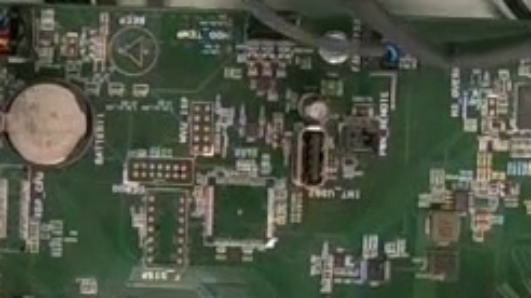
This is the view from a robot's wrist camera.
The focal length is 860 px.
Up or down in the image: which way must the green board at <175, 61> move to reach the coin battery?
down
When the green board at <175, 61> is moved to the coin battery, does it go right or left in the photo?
left
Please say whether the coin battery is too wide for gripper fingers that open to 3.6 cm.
no
